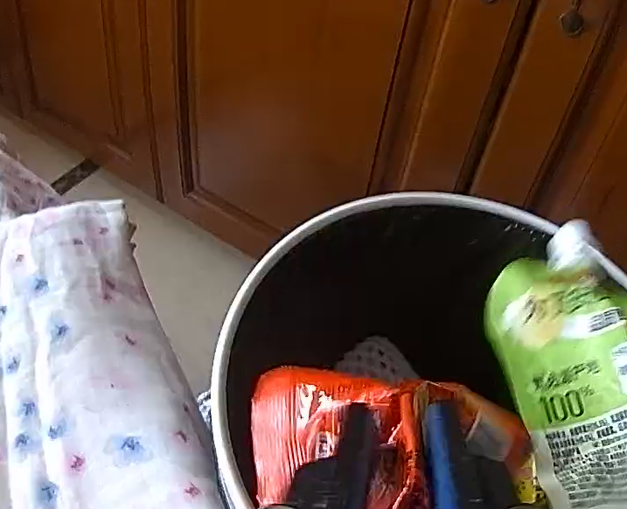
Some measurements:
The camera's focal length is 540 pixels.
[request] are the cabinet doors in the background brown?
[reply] yes, the cabinet doors are brown.
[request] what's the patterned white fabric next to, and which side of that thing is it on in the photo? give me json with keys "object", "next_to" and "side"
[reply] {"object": "patterned white fabric", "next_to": "round bin", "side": "left"}
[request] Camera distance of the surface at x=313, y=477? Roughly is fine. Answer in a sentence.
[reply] The surface at x=313, y=477 has a depth from the camera of 4 inches.
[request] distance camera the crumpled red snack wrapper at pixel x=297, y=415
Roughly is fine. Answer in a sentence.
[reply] The depth of the crumpled red snack wrapper at pixel x=297, y=415 is 5 inches.
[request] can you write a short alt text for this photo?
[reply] a gripper at a red wrapper over a round, dark-insided bin, with a green pouch at the right and brown cabinets behind.
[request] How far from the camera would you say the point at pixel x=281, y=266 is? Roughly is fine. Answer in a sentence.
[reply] The point at pixel x=281, y=266 sits 8 inches from the camera.
